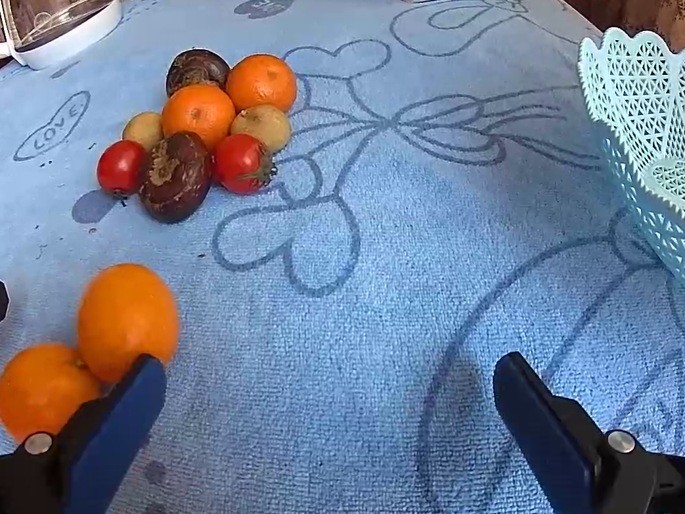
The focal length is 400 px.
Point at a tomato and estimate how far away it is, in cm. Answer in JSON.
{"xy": [243, 167], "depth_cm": 16.8}
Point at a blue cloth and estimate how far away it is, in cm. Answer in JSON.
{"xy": [331, 493], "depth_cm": 10.1}
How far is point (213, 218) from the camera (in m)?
0.17
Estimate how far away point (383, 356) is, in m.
0.13
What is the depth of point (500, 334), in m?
0.13
